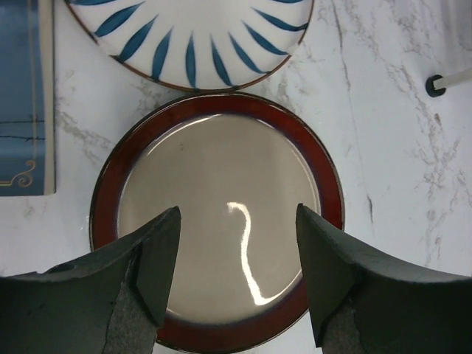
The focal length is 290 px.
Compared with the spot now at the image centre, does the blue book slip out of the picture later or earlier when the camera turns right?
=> earlier
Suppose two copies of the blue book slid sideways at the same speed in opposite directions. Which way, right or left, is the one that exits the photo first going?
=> left
